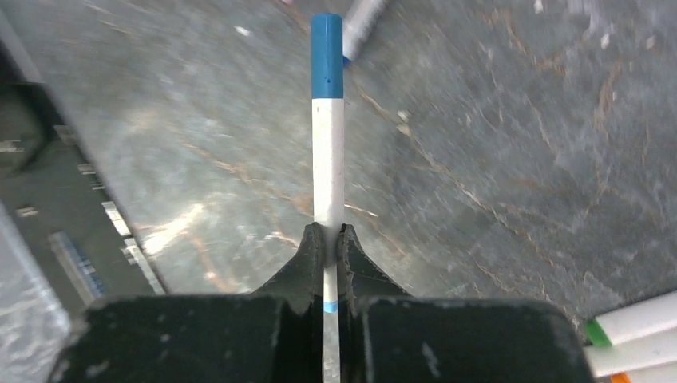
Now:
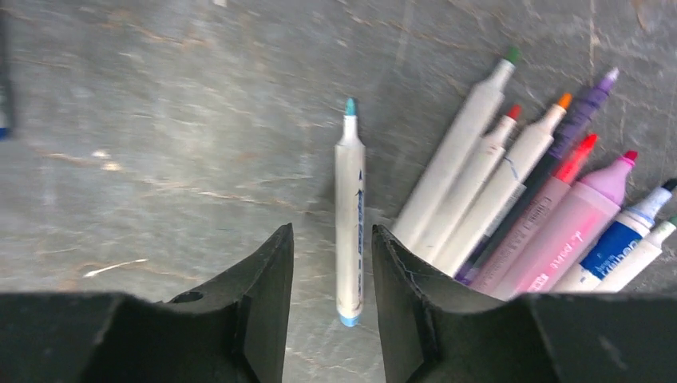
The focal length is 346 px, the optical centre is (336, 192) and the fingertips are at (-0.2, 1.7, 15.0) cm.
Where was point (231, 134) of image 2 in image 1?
[527, 158]
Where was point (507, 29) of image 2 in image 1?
out of view
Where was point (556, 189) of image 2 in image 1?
out of view
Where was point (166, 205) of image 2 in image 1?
[427, 184]
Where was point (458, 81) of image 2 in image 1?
out of view
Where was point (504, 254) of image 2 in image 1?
out of view
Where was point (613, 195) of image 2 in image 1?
out of view
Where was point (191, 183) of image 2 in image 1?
[460, 178]
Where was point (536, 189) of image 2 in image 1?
out of view
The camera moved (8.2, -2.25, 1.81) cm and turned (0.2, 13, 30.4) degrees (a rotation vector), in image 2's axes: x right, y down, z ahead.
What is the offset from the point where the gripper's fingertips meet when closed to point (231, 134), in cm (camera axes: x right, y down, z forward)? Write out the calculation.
In image 1: (527, 158)
Lens distortion: small
Corrected for the turn = (527, 158) rotated by (-0.2, -13, -30.4) degrees = (399, 97)
Parallax in x = 399 - 231 = 168 px
Pixels from centre = 399 - 336 = 63 px
Depth = (focal length * move right - pixels from centre * move ahead) / parallax = (346 * 8.2 - 63 * 1.81) / 168 = (2837.2 - 114.03) / 168 = 2723.17 / 168 = 16.2 cm
Right of the camera = (x - centre x) * depth / focal length = (231 - 336) * 16.2 / 346 = -4.9 cm
Down from the camera = (y - centre y) * depth / focal length = (134 - 192) * 16.2 / 346 = -2.7 cm
From the fingertips = (right, down, depth) - fingertips = (-4.9, -2.7, 16.2) - (-0.2, 1.7, 15.0) = (-4.7, -4.4, 1.2) cm
Between the fingers? no
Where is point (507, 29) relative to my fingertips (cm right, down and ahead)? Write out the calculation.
In image 1: out of view, so can't triangulate
Depth: about 15.0 cm
Right of the camera: about 7.5 cm
Down from the camera: about -7.2 cm
From the fingertips = (right, down, depth) - fingertips = (7.5, -7.2, 15.0) - (-0.2, 1.7, 15.0) = (7.7, -8.9, 0.0) cm
Between the fingers? no
